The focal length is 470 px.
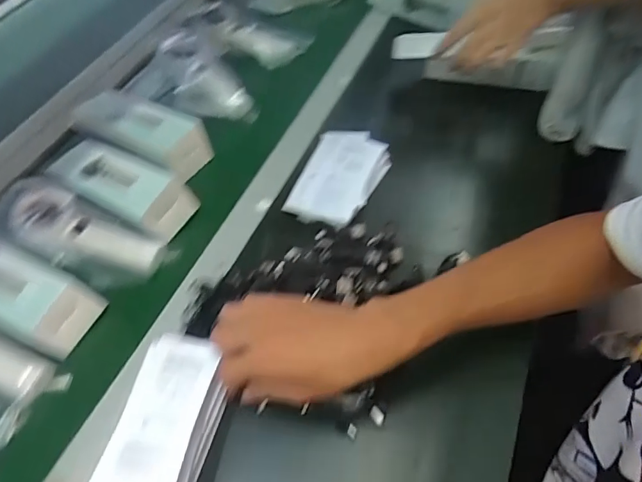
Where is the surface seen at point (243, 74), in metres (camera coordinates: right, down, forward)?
(-0.127, -0.272, 0.768)

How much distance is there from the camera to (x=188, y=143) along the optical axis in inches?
23.52

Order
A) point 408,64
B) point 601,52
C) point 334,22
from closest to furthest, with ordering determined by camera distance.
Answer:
point 601,52 < point 408,64 < point 334,22

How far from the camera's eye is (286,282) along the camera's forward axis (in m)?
0.44

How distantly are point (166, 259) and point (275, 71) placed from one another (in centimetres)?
38.4

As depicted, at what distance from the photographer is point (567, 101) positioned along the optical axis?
54.5 cm

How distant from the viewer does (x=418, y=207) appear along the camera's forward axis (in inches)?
28.39

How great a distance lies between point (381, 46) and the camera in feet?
2.14

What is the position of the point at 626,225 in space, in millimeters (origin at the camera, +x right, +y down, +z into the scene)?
(225, -11, 347)

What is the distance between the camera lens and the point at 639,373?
1.039ft

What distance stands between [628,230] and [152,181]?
1.479ft

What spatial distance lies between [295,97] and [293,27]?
137 millimetres

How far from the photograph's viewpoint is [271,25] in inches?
30.25

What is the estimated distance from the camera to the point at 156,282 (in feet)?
1.72

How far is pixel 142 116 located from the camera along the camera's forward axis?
59.6cm

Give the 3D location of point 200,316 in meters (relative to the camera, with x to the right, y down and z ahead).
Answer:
(-0.118, 0.074, 0.464)

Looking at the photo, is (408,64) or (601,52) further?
(408,64)

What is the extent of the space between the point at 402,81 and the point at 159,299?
42.9 centimetres

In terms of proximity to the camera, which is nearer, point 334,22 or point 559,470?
point 559,470

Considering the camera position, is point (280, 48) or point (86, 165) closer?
point (86, 165)

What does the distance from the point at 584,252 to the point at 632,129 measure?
9.47 inches

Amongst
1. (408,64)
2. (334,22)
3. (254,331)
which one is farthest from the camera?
(334,22)

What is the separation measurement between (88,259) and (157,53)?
402mm
